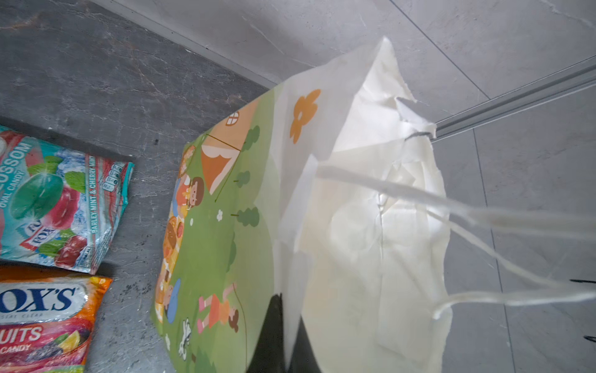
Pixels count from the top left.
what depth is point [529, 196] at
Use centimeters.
41.7
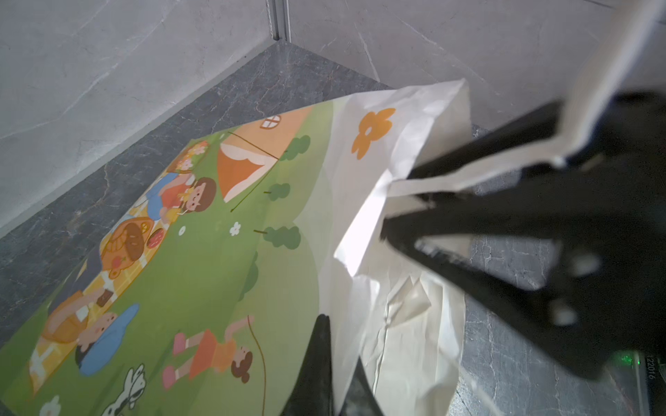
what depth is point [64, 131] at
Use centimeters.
31.5
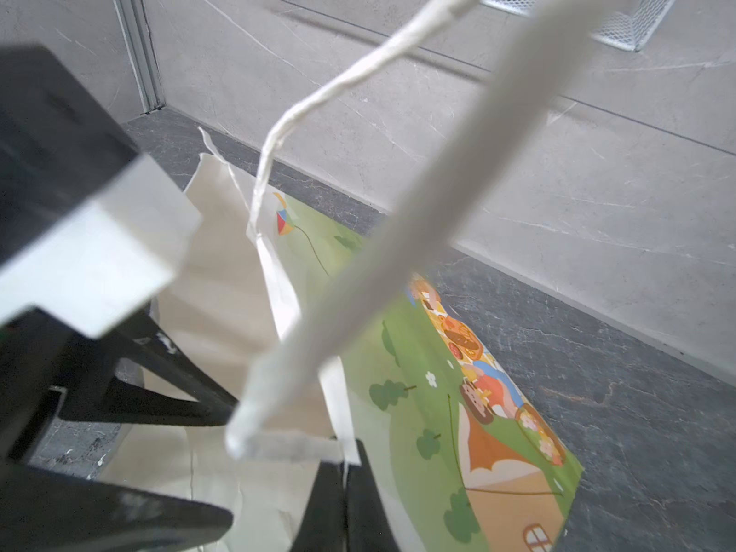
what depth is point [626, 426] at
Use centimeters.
38.0
